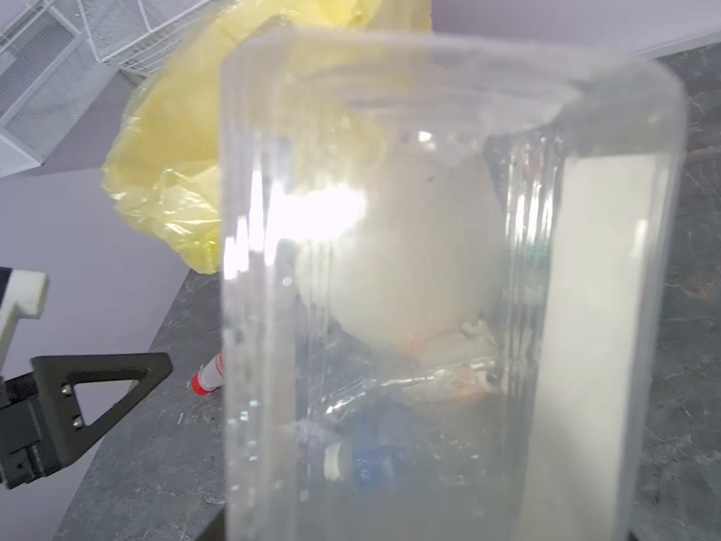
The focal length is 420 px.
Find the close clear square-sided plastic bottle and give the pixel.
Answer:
(449,338)

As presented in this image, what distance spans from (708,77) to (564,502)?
0.540 meters

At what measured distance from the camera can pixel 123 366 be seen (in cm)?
33.2

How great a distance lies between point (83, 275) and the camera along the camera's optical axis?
0.773 m

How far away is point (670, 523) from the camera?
0.281 meters

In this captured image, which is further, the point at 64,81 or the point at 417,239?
the point at 64,81

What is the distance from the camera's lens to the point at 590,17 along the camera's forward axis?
19.40 inches

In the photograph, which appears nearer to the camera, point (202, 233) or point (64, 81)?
point (202, 233)

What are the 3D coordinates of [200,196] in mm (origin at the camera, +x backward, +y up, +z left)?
(-238, 38, 84)

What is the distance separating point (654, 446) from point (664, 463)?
0.012 meters

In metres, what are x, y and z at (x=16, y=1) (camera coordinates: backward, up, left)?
(-0.704, 0.391, 0.523)

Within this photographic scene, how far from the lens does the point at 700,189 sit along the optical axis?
1.203 ft

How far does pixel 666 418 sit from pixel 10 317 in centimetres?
49.0

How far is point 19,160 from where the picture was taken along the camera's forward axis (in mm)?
591

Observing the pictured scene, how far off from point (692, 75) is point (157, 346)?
2.784 feet

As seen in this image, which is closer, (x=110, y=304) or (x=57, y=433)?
(x=57, y=433)

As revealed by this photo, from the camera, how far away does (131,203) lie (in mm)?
264

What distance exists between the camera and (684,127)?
372 mm
